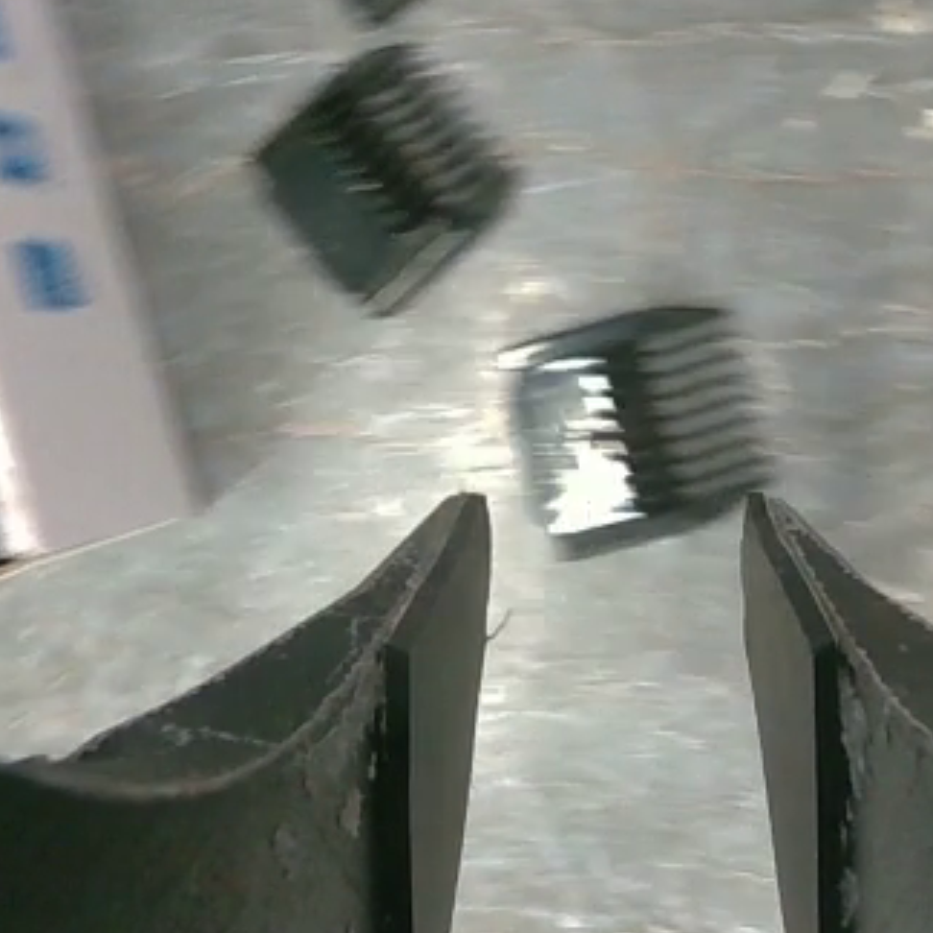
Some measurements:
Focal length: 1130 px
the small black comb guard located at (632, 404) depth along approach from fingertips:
8cm.
